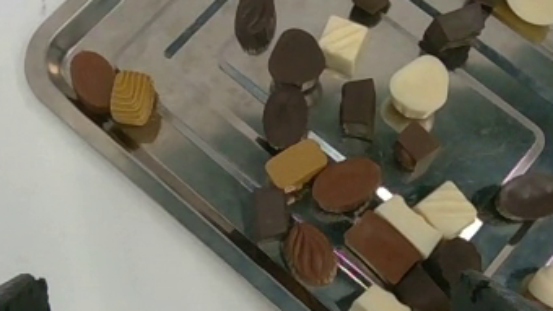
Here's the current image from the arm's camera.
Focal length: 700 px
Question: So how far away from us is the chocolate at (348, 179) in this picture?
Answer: It's roughly 37.1 cm from the lens.

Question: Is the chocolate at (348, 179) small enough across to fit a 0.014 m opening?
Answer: no

